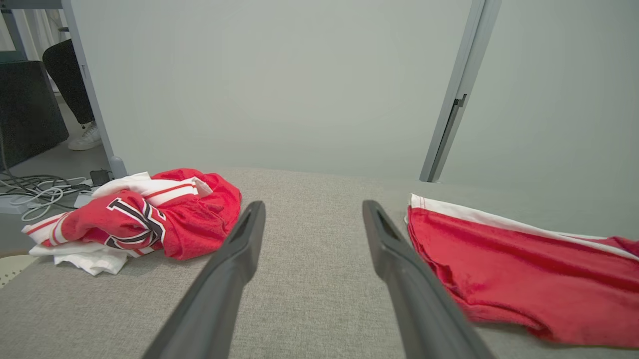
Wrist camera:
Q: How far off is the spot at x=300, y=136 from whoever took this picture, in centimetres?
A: 71.5 cm
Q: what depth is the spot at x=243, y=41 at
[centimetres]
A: 60.3 cm
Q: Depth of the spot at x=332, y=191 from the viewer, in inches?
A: 15.5 in
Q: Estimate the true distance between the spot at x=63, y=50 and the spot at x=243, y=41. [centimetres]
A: 108.0 cm
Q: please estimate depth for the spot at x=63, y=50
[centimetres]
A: 103.7 cm
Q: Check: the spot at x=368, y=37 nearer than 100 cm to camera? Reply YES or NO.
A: YES
